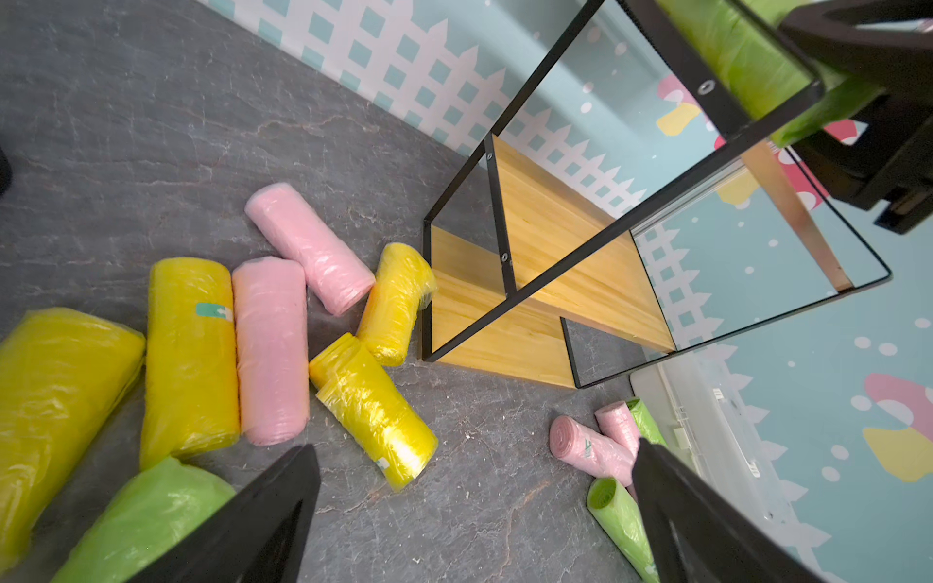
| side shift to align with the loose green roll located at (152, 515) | left 18.0 centimetres |
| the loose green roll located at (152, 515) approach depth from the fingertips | 4.6 centimetres |
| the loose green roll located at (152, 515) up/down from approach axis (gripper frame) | down 10.5 centimetres |
